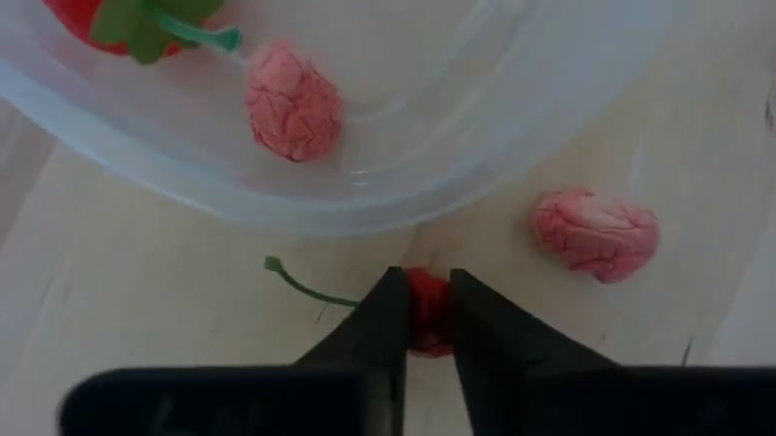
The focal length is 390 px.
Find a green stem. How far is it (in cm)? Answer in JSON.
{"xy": [224, 38], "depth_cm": 11.5}
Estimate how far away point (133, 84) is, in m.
0.118
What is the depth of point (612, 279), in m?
0.105
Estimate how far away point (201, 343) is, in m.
0.116
